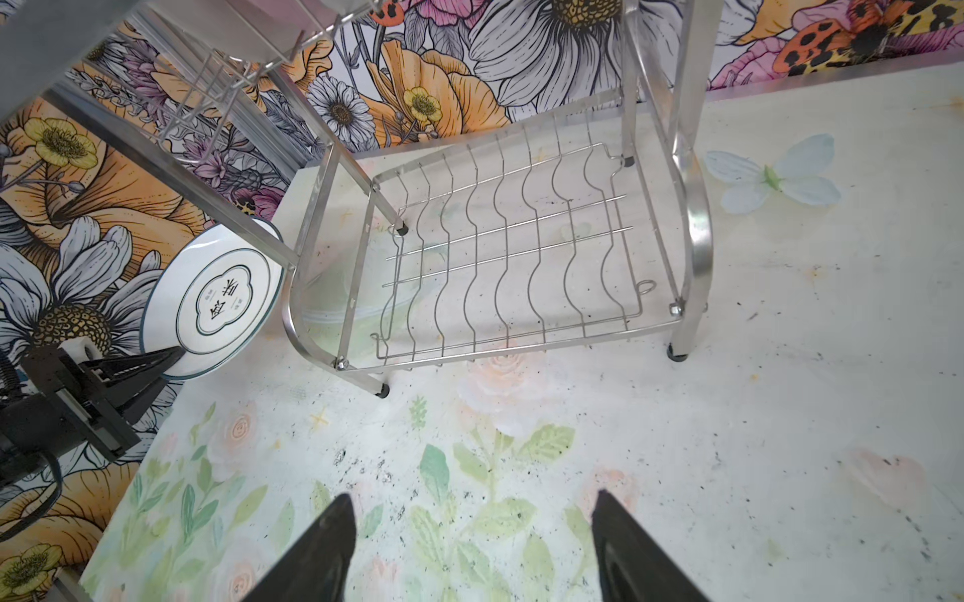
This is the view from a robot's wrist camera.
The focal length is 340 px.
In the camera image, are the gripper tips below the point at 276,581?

no

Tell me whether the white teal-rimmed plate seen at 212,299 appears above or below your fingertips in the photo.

above

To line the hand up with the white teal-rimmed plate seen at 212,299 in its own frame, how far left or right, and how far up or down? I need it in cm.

30.8 left / 7.3 down

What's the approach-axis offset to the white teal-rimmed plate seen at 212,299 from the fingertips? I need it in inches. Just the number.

11.6

